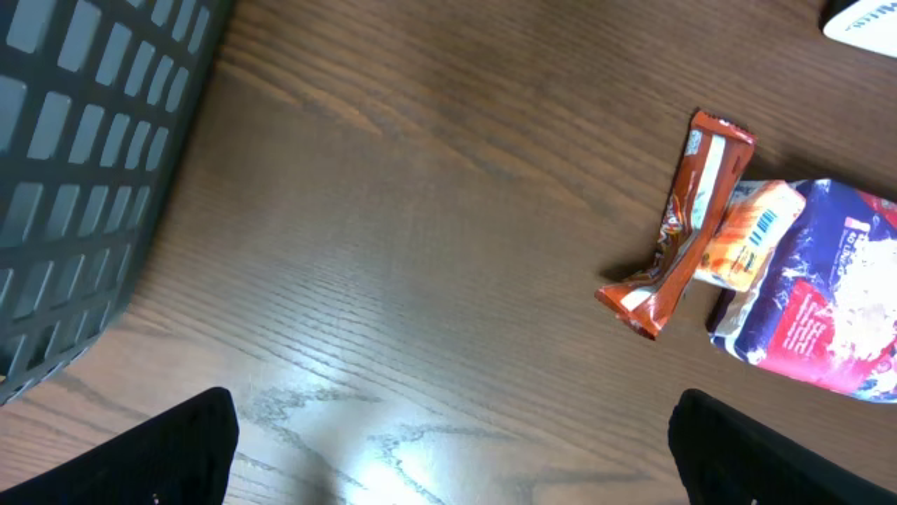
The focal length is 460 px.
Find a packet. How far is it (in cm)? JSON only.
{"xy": [642, 299], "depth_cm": 31.5}
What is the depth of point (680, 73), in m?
0.337
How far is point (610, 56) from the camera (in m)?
0.333
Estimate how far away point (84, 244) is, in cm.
24.0
